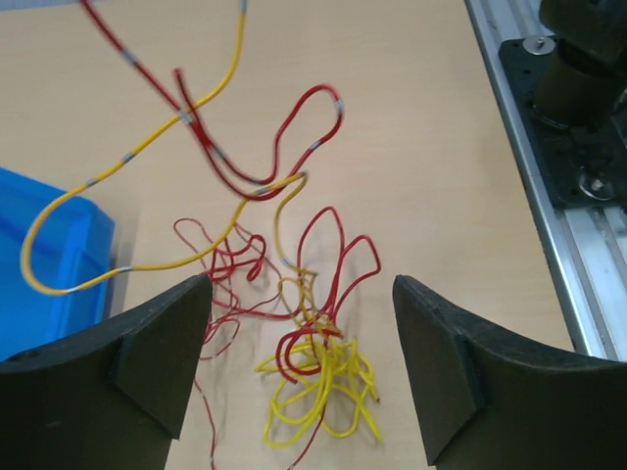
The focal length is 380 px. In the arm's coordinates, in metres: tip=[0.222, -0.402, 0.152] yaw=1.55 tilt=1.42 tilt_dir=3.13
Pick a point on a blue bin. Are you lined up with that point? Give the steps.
Blue bin: at (72, 244)
Going straight down, the gripper lands at: (329, 353)
Offset right in the picture ≈ -0.174 m
Offset up in the picture ≈ 0.071 m
Picture right, in the arm's axes = (cos(yaw), sin(yaw)) = (cos(1.55), sin(1.55)) = (0.021, 1.000)
Picture up, in the arm's axes = (-sin(yaw), cos(yaw)) = (-1.000, 0.021)
Move = offset right × picture right + offset up × picture up = -0.174 × (0.021, 1.000) + 0.071 × (-1.000, 0.021) = (-0.075, -0.173) m
New position = tip + move = (0.222, -0.402) + (-0.075, -0.173) = (0.147, -0.575) m
Distance to move = √((-0.075)² + (-0.173)²) = 0.189 m
Lined up (within 0.02 m)? 0.189 ≥ 0.02, so no
